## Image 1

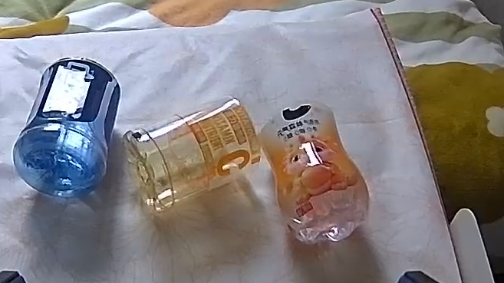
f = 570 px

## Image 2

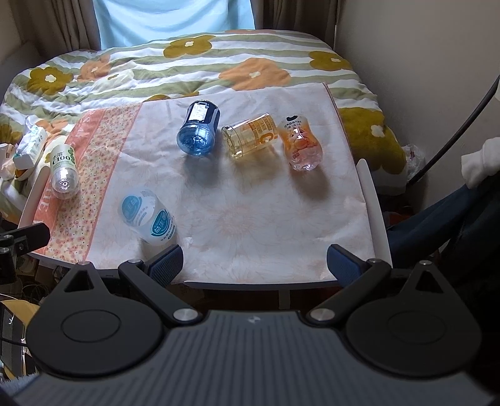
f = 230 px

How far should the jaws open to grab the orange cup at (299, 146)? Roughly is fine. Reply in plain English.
The orange cup at (299, 146) has a width of 5 centimeters.
